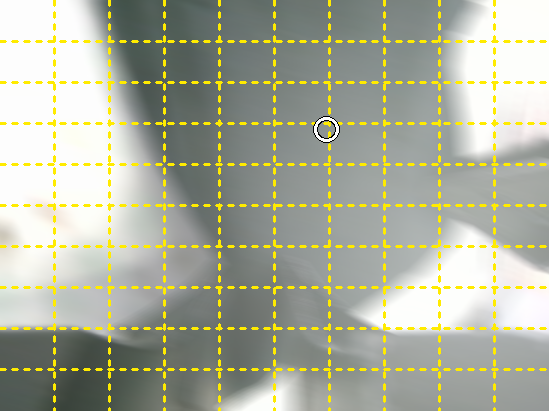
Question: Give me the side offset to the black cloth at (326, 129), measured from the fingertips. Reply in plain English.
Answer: Roughly 3.1cm to the right for the black cloth at (326, 129).

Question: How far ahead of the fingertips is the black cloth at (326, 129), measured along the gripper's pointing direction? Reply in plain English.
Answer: Close to 5.8cm.

